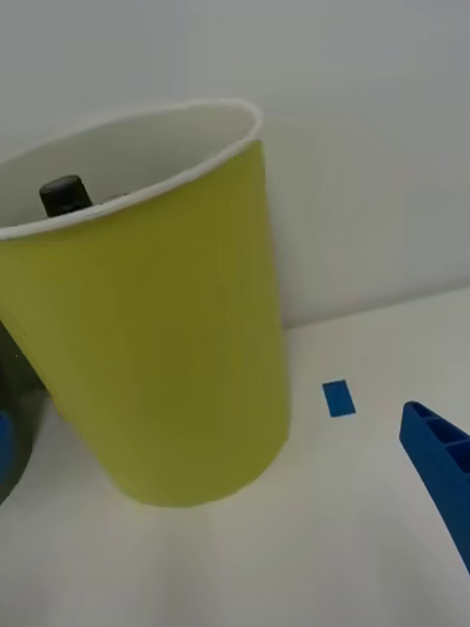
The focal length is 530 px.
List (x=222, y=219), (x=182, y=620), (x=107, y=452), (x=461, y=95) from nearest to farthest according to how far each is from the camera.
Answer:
(x=222, y=219)
(x=182, y=620)
(x=107, y=452)
(x=461, y=95)

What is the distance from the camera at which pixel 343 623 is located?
11.42 inches

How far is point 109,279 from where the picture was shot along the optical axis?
0.811ft

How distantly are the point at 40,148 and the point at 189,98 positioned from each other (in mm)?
116

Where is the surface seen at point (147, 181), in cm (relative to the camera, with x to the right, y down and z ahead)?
(-6.8, -10.3, 39.9)

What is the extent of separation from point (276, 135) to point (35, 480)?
0.330 m

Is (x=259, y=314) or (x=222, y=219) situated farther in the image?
(x=259, y=314)

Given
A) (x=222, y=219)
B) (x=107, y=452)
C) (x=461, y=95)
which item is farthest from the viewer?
(x=461, y=95)

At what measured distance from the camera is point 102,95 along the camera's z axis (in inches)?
14.45

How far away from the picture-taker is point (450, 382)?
40.8 cm

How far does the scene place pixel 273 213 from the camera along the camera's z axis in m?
0.440

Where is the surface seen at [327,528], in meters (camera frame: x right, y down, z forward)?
(0.056, 0.131, 0.335)

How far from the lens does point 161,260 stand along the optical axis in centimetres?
25.1

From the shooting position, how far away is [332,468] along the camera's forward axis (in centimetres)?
36.9

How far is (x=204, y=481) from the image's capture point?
14.01 inches

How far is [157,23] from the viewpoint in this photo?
0.345m

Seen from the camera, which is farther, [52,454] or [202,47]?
[52,454]

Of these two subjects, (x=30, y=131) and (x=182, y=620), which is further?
(x=30, y=131)

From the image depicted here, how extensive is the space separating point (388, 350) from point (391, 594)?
20.1cm

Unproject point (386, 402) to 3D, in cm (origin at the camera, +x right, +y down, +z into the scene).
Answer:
(11.3, 6.6, 40.6)

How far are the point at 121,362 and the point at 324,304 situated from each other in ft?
0.864

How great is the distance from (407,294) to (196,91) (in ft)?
0.893

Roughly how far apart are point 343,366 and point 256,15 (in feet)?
0.917
